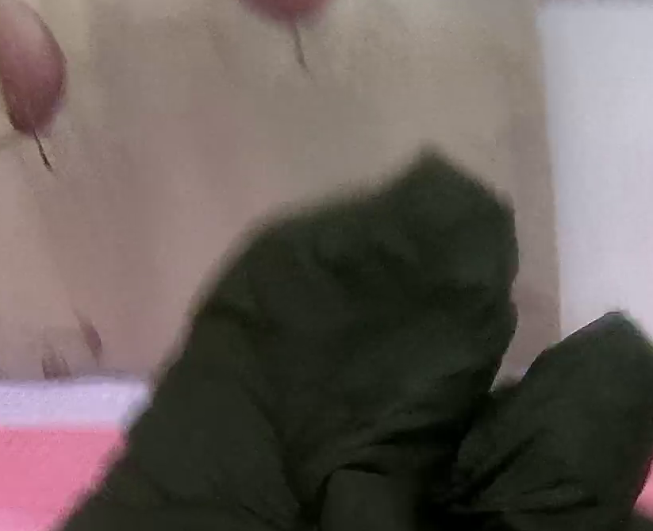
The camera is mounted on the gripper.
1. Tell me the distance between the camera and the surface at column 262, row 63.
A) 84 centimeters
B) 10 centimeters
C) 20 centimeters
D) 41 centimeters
D) 41 centimeters
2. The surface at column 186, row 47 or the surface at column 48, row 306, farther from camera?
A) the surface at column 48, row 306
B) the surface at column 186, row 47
A) the surface at column 48, row 306
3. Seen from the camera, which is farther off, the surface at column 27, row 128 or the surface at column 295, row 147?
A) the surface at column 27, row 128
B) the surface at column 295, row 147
A) the surface at column 27, row 128
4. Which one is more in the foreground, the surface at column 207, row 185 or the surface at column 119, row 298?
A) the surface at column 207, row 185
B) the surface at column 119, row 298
A) the surface at column 207, row 185
